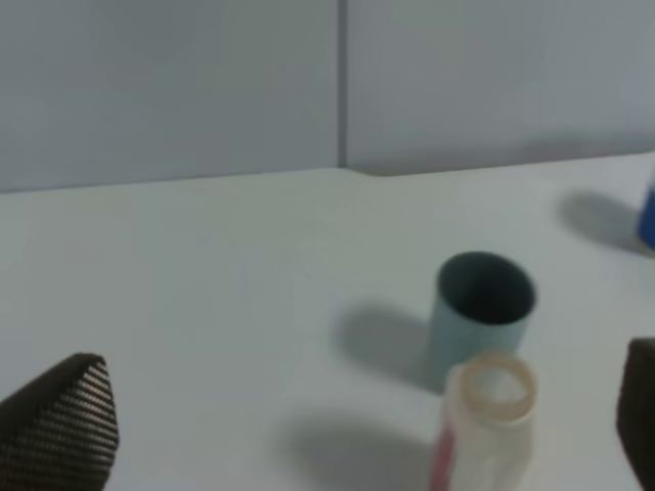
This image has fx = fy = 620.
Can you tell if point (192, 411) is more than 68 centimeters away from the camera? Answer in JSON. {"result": false}
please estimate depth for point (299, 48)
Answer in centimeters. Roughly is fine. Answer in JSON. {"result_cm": 59}
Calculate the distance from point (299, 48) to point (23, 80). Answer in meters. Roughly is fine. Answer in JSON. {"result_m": 0.25}
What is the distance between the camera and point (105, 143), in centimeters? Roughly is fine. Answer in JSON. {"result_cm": 63}
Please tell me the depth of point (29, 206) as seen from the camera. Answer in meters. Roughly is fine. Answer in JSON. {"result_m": 0.62}
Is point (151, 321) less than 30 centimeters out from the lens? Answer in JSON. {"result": false}
